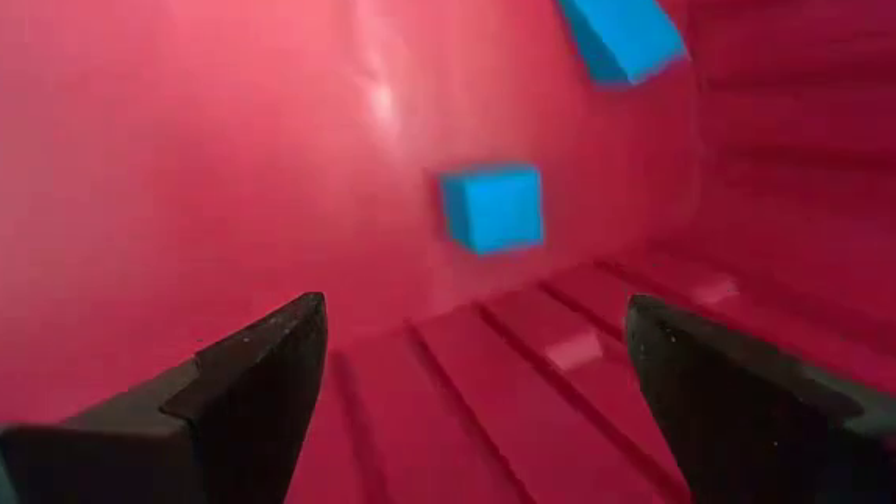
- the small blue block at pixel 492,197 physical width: 38 millimetres
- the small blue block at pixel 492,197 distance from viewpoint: 188 millimetres
